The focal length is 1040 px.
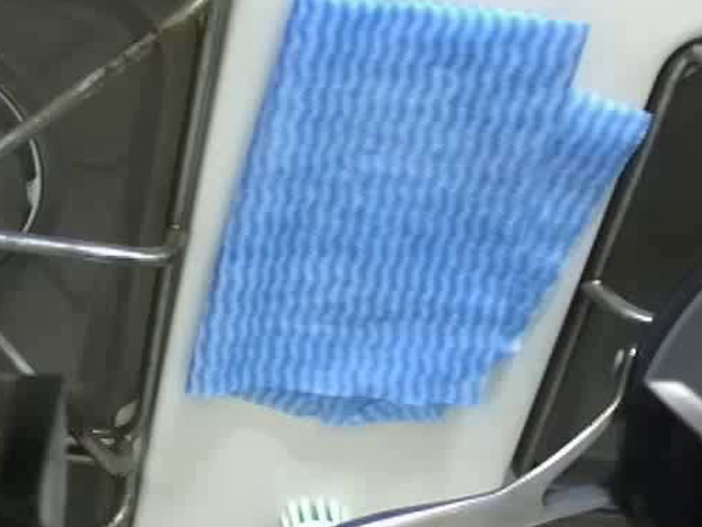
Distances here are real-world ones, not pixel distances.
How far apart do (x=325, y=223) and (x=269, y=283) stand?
3.4 centimetres

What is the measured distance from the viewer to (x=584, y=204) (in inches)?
17.36

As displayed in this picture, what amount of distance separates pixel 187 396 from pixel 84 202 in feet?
0.318

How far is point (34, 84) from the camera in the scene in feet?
1.284

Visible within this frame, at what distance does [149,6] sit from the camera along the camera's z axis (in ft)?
1.267

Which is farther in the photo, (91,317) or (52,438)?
(91,317)

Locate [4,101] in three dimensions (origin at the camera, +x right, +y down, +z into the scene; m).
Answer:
(-0.134, -0.064, 0.390)

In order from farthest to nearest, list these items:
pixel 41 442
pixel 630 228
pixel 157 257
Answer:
pixel 630 228 > pixel 157 257 > pixel 41 442

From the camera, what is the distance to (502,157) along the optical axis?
423 mm

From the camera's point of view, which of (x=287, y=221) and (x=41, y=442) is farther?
(x=287, y=221)

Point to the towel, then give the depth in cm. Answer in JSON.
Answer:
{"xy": [400, 205], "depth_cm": 42.4}

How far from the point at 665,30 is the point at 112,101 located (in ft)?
0.689

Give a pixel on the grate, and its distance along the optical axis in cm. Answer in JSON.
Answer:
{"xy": [619, 304], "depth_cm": 46.5}

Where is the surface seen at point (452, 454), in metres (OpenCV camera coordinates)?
(0.045, 0.087, 0.488)

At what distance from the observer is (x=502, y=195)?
0.430 m

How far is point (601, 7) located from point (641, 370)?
5.31 inches

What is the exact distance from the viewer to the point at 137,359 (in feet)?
1.470

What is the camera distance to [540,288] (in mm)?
454

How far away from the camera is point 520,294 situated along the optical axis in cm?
45.4
